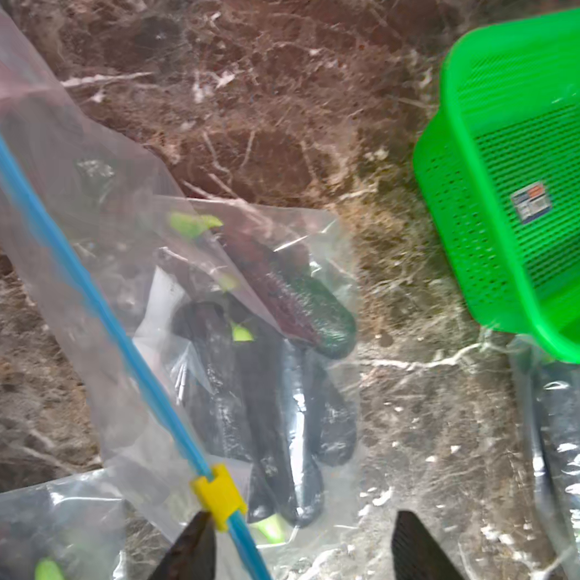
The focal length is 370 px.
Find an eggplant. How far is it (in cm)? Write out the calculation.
Location: (313, 318)
Endpoints: (229, 229), (347, 355)
Span in the image = sqrt((347 - 229)^2 + (355 - 229)^2) = 173 px
True span: about 14.3 cm
Distance = focal length * true span / span in the image = 370 * 14.3 / 173 = 30.6 cm
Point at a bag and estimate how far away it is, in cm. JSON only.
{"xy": [15, 559], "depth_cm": 23.8}
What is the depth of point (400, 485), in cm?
33.1
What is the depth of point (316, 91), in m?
0.353
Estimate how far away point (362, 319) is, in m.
0.339
